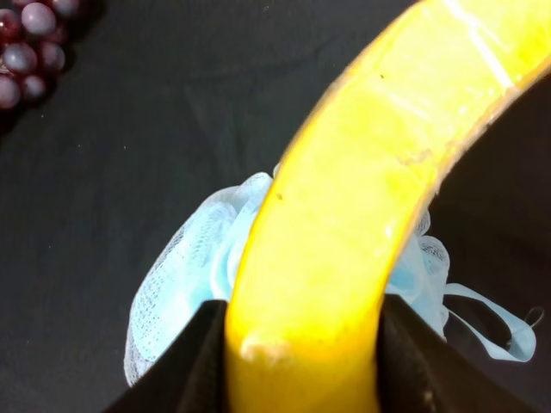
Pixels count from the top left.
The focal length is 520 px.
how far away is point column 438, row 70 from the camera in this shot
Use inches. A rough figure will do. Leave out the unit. 4
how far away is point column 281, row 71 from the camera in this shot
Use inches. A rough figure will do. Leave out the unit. 12
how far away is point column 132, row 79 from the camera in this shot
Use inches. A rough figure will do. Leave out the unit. 12
